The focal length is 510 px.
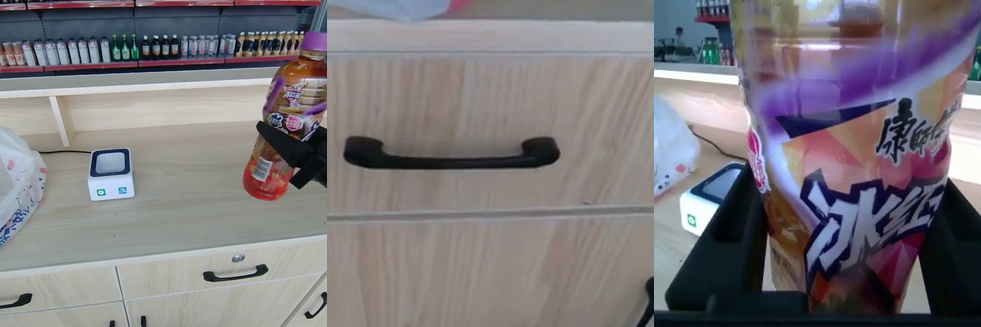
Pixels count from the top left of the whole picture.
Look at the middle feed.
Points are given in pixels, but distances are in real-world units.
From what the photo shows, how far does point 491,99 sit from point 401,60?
5.4cm

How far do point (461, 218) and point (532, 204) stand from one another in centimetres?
4.8

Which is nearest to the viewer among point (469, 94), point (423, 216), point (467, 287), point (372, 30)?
point (372, 30)

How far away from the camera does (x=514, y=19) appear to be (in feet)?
0.83

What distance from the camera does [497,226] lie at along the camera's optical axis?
0.35 metres

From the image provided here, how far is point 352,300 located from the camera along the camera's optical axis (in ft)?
1.27

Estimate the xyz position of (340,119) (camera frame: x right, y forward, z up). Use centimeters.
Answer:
(-8.3, 26.8, 2.4)

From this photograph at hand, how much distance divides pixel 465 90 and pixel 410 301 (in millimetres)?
205

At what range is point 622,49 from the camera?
10.43 inches

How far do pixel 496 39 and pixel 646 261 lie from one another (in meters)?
0.24

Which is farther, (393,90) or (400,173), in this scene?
(400,173)

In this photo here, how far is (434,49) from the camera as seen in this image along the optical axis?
0.810 ft

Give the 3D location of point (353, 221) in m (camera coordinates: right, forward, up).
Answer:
(-0.091, 0.326, -0.039)

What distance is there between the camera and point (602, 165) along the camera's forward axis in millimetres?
321

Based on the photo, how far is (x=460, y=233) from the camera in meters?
0.35

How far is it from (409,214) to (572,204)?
11.0 centimetres

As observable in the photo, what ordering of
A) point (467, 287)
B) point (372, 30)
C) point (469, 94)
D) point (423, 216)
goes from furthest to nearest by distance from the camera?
point (467, 287), point (423, 216), point (469, 94), point (372, 30)

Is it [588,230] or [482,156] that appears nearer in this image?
[482,156]

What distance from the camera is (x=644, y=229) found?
0.37 meters

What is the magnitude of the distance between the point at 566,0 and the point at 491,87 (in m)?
0.06

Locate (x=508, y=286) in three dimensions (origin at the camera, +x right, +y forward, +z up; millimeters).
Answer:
(12, 400, -97)

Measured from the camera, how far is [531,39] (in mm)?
253
